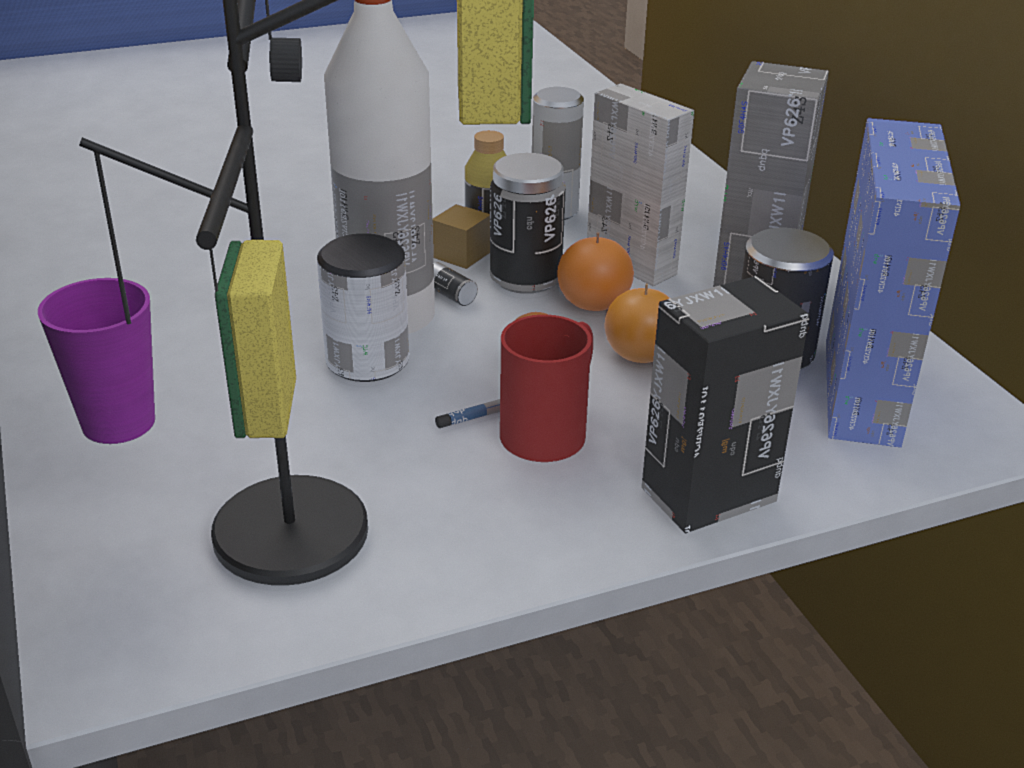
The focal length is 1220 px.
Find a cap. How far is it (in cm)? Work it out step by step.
Location: (285, 59)
Edge pixels: (285, 38), (285, 81)
Size in pixels = 81 - 38 = 43 px
True size: about 2.9 cm
Depth = focal length * true size / size in pixels = 1220 * 2.9 / 43 = 82.3 cm
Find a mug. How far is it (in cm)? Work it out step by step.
Location: (544, 387)
Edge pixels: (540, 461), (548, 315)
Size in pixels = sqrt((548 - 540)^2 + (461 - 315)^2) = 146 px
True size: about 11.7 cm
Depth = focal length * true size / size in pixels = 1220 * 11.7 / 146 = 97.8 cm
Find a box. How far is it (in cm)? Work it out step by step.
Location: (721, 400)
Edge pixels: (713, 523), (736, 281)
Size in pixels = sqrt((736 - 713)^2 + (523 - 281)^2) = 243 px
True size: about 18.0 cm
Depth = focal length * true size / size in pixels = 1220 * 18.0 / 243 = 90.4 cm
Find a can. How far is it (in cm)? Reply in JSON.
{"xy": [560, 136], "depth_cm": 126.3}
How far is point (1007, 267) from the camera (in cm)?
138.2
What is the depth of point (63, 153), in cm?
145.1
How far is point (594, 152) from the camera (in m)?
1.193
